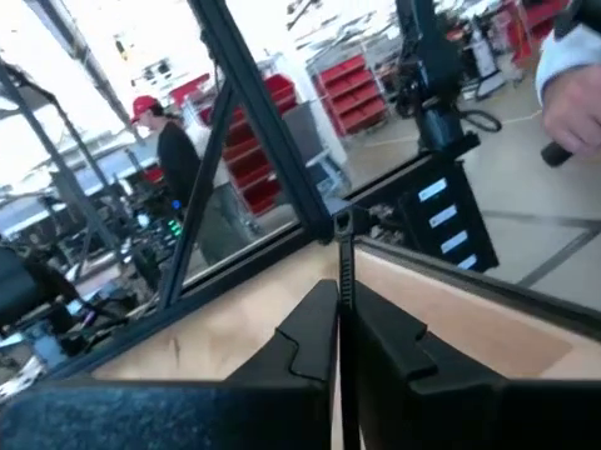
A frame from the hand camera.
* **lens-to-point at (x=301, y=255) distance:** 0.5 metres.
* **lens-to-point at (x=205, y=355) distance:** 0.4 metres.
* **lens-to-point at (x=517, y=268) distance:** 1.7 metres.
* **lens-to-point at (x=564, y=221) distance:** 1.9 metres.
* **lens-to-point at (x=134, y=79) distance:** 3.6 metres.
